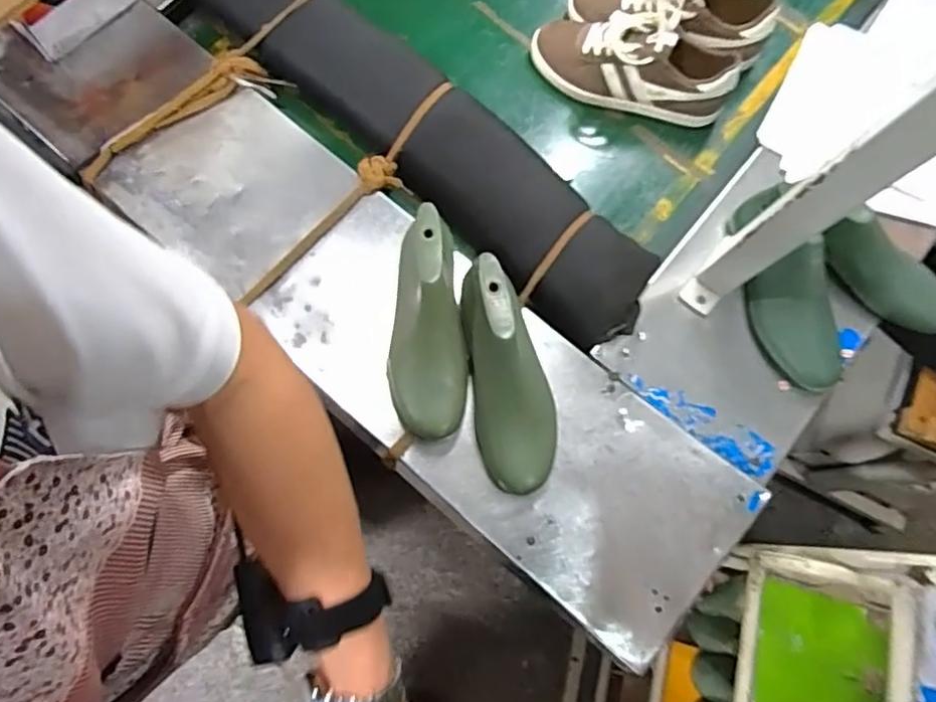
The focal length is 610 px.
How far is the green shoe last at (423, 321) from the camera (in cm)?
69.6
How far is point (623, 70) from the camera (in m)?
0.795
